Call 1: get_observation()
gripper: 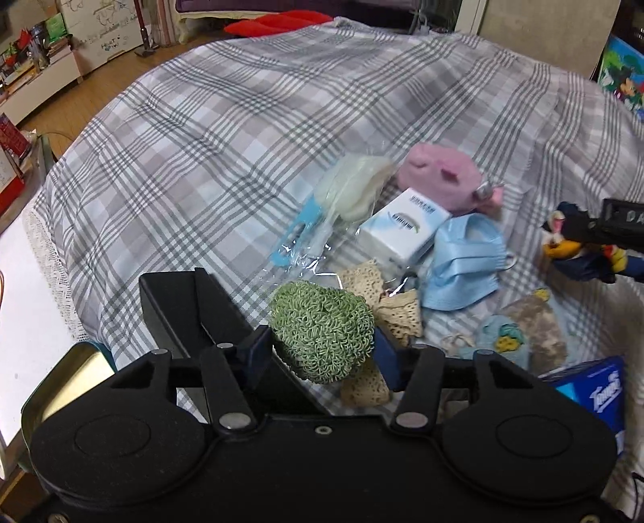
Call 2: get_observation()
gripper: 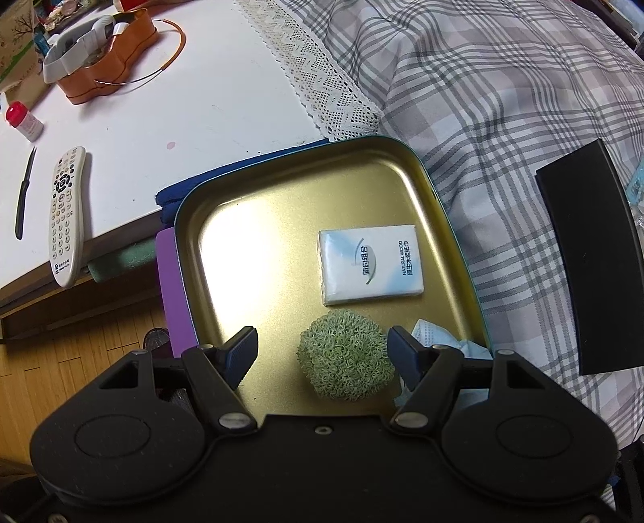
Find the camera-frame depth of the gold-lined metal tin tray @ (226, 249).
approximately 0.236 metres
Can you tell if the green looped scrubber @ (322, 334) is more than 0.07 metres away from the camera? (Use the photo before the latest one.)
yes
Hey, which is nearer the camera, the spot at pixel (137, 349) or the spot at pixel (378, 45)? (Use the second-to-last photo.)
the spot at pixel (137, 349)
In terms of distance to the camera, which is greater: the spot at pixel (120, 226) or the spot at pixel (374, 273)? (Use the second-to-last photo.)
the spot at pixel (120, 226)
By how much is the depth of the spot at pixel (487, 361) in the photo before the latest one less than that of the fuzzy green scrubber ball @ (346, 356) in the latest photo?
0.093 metres
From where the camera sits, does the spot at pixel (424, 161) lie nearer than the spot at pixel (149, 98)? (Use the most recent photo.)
yes
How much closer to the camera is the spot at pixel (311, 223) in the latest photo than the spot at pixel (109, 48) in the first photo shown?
1.173 metres
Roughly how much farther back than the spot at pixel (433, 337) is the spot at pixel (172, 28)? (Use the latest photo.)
approximately 0.120 metres
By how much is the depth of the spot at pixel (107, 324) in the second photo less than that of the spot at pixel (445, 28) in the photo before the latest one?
0.269 metres
